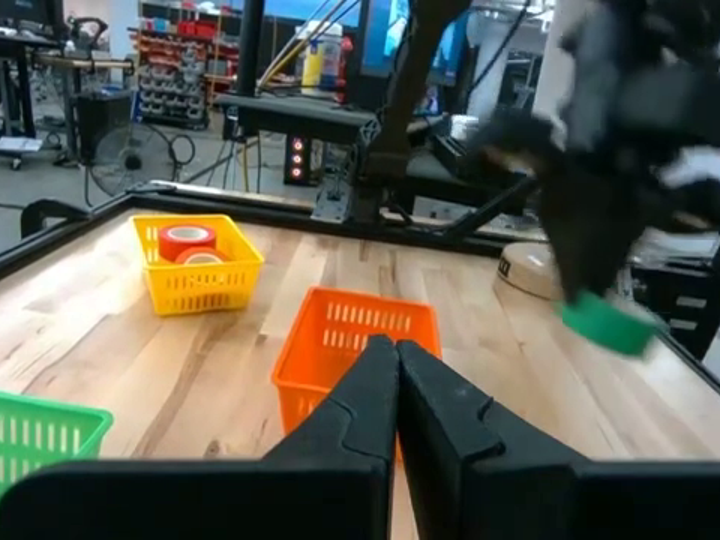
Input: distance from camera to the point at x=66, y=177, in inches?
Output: 114.3
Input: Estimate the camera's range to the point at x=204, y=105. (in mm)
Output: 3718
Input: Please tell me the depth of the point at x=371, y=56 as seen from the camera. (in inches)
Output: 41.2
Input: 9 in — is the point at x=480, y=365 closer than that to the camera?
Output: no
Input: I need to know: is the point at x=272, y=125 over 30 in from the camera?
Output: yes
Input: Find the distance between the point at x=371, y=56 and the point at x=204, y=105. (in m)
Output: 3.046
